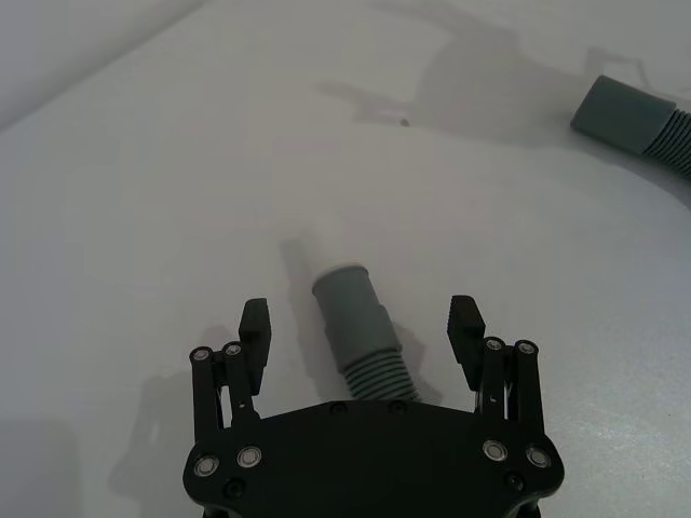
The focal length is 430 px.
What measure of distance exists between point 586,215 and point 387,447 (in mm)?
176

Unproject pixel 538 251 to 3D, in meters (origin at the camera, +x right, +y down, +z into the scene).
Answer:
(0.093, -0.004, 0.203)

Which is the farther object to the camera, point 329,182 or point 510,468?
point 329,182

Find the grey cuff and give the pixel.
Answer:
(349, 308)

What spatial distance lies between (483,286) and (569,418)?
63 millimetres

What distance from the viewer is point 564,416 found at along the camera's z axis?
167 millimetres

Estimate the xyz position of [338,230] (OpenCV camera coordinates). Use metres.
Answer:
(-0.003, -0.015, 0.211)

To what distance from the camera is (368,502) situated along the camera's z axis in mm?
82

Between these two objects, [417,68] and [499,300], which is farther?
[417,68]

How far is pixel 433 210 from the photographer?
21.6cm

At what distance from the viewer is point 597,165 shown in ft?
0.75

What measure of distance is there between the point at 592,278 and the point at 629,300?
1.8cm

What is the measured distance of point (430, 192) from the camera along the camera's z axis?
221 millimetres

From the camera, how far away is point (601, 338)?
0.18 m

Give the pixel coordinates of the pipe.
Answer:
(375, 369)

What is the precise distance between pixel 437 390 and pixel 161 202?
6.40 inches

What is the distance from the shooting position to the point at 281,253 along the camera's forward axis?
8.11 inches

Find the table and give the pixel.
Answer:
[140, 216]

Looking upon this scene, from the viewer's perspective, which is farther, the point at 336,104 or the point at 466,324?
the point at 336,104

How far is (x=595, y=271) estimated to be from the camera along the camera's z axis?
198 millimetres
